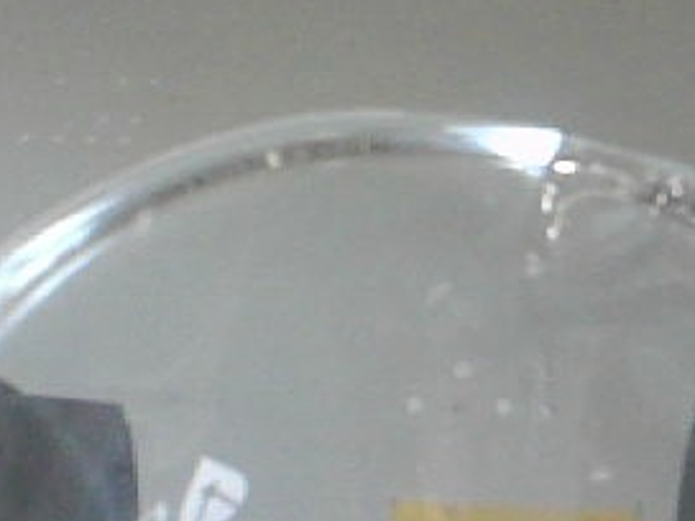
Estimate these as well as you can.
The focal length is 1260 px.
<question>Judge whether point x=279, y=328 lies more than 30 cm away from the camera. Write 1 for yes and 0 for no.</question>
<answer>0</answer>
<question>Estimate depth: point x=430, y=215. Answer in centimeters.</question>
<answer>About 11.8 cm from the camera.</answer>
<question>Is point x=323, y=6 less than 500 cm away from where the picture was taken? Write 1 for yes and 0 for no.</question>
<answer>1</answer>
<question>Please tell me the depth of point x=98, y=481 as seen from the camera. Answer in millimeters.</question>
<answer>I'd say 109 mm.</answer>
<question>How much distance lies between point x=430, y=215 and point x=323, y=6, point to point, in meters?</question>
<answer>I'd say 2.179 m.</answer>
